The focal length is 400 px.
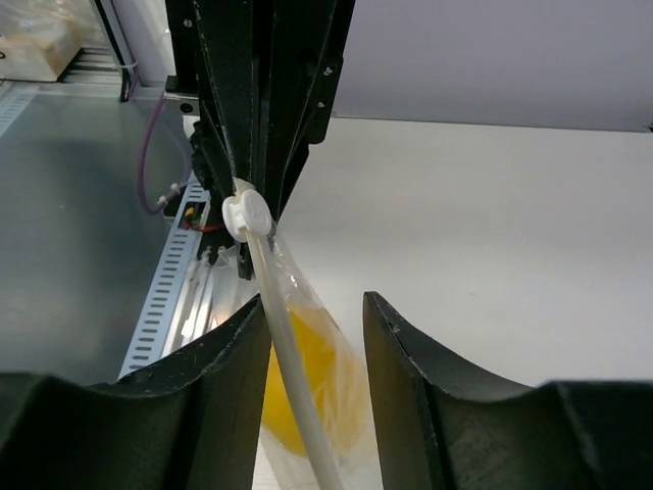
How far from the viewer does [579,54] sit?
677mm

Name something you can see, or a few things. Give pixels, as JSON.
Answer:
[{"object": "yellow food", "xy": [322, 359]}]

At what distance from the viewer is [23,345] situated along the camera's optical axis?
455 millimetres

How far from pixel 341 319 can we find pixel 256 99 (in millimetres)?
370

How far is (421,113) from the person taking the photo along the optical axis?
31.00 inches

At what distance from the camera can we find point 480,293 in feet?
1.660

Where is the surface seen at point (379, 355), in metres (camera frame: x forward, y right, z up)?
(0.107, 0.014, -0.029)

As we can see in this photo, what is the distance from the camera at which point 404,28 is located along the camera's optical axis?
2.166 ft

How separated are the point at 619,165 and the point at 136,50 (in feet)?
2.827

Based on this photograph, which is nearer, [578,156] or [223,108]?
[223,108]

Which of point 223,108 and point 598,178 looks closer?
point 223,108

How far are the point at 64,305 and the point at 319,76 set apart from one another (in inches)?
18.53

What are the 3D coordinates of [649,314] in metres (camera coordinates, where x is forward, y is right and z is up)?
(0.491, 0.402, -0.083)

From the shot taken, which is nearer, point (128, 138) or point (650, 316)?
point (650, 316)

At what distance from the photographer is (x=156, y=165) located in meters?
0.637

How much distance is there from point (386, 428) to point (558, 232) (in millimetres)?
571

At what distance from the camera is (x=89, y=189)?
603mm

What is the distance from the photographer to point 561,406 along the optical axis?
0.033 meters
